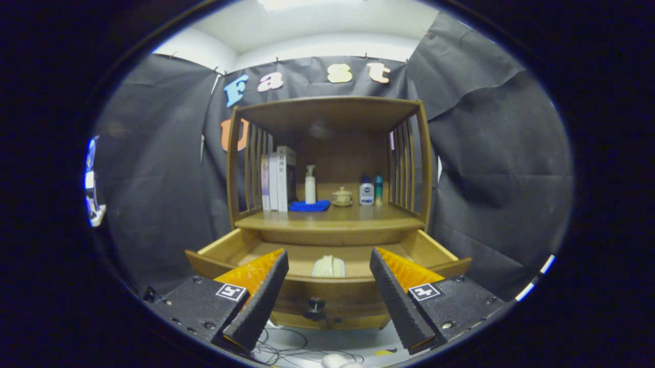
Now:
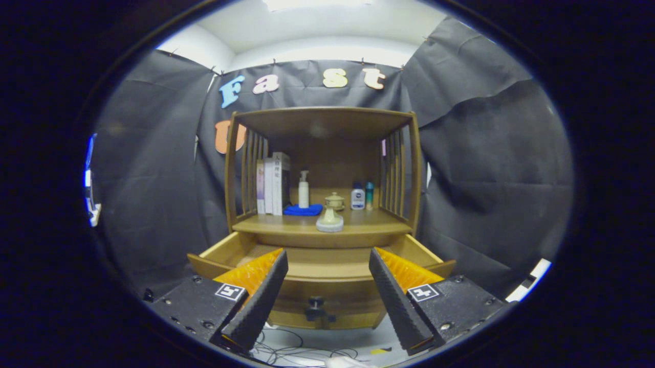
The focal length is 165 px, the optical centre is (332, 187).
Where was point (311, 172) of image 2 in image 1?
[317, 167]
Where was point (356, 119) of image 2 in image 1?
[361, 109]
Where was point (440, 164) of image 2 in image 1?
[451, 157]
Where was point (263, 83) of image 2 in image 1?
[267, 81]
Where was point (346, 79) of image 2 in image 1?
[351, 74]
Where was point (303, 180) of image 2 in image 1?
[309, 174]
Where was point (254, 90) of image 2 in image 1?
[258, 88]
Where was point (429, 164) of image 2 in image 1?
[439, 158]
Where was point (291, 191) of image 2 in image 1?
[298, 187]
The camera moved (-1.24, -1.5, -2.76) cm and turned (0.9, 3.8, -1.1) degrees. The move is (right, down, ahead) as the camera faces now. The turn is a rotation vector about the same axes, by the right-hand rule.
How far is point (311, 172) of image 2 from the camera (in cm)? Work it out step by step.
In image 1: (317, 167)
Lens distortion: small
Corrected for the turn = (317, 167) rotated by (-0.9, -3.8, 1.1) degrees = (306, 169)
Disparity in x = 306 − 311 = -5 px, too small to triangulate
Estimated depth ≈ 76.7 cm
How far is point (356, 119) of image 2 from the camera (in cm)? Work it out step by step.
In image 1: (361, 109)
Lens distortion: too large to triangulate
Estimated depth ≈ 48.7 cm
